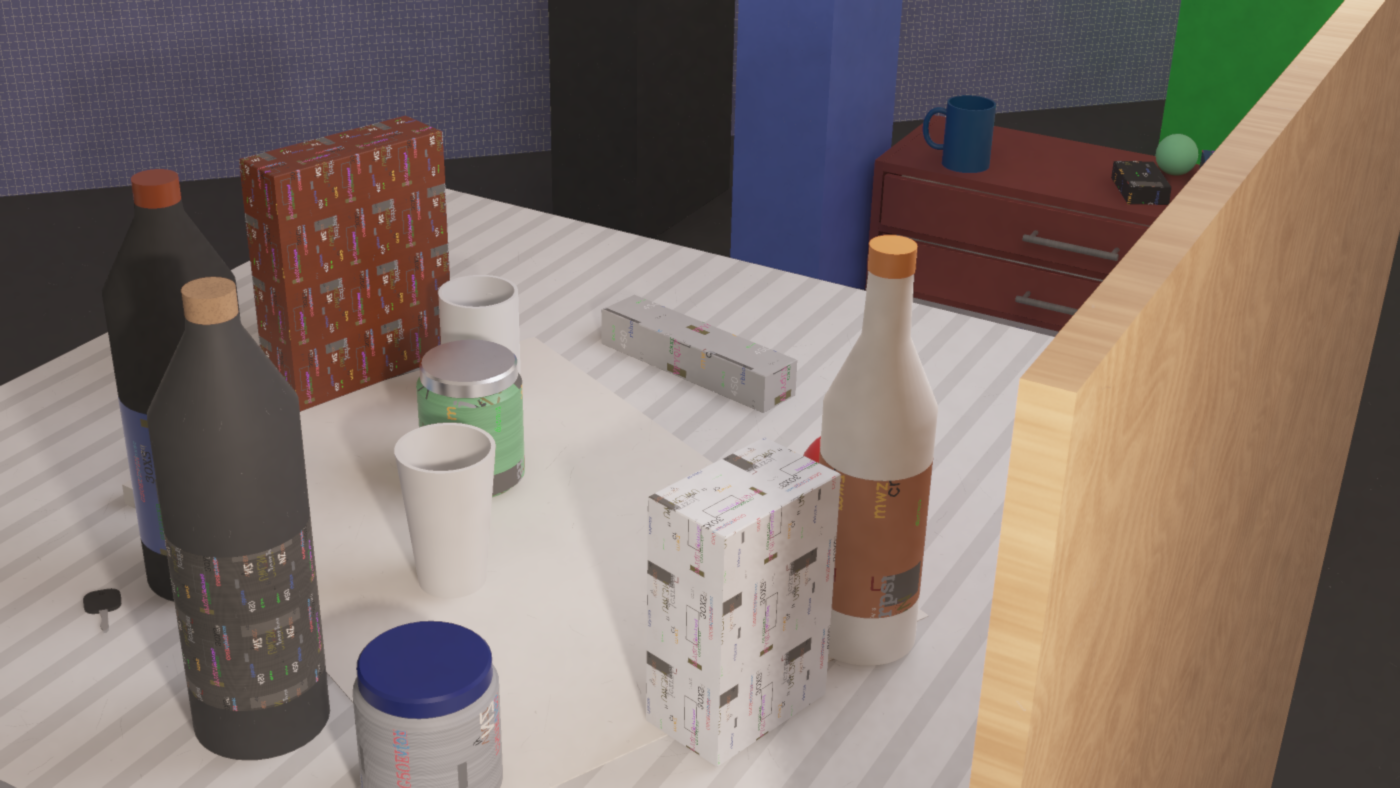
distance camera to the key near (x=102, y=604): 124cm
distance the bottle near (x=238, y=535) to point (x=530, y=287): 75cm
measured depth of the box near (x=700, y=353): 154cm
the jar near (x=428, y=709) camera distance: 100cm
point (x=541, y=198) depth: 413cm
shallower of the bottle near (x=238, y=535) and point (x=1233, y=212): Point (x=1233, y=212)
